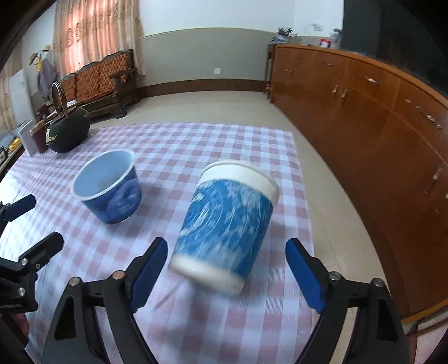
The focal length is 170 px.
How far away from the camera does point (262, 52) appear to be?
1.707 m

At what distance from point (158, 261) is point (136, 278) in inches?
1.06

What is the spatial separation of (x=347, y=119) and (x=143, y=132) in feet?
3.210

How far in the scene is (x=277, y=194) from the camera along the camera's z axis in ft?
0.422

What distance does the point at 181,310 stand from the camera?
0.109 meters

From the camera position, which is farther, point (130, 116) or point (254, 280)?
point (130, 116)

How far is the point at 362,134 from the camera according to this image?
62.3 centimetres

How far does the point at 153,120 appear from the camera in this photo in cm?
145.0

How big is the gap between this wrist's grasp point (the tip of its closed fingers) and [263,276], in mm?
46

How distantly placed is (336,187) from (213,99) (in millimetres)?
1658

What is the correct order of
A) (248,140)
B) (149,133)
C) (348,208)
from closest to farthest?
1. (248,140)
2. (149,133)
3. (348,208)

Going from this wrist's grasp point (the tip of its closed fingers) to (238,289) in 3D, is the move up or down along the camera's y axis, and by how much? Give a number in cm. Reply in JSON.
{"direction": "down", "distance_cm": 2.4}

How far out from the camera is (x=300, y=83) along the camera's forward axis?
110.5 cm

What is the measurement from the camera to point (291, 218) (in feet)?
0.564

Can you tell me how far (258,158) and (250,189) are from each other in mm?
141

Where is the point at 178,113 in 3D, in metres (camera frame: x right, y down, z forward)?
(-0.471, -0.784, 1.535)

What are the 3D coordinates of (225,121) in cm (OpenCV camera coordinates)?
(-0.6, -60.1, 137.3)

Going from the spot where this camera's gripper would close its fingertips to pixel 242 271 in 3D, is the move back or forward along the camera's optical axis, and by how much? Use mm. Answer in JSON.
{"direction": "back", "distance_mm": 33}

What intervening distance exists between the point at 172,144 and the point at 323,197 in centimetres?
81.4

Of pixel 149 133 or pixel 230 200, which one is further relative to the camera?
pixel 149 133

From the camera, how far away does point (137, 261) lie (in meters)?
0.078

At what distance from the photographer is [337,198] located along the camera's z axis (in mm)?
805

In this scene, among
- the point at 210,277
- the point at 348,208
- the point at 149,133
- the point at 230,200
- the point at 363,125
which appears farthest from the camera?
the point at 348,208

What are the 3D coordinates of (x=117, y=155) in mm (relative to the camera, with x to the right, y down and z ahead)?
(-131, -44, 175)

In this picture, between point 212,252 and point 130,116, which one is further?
point 130,116

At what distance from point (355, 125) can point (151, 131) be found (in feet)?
3.058

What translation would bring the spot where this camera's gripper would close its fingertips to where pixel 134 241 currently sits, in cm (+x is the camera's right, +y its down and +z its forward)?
(-9.2, 1.2, 2.1)
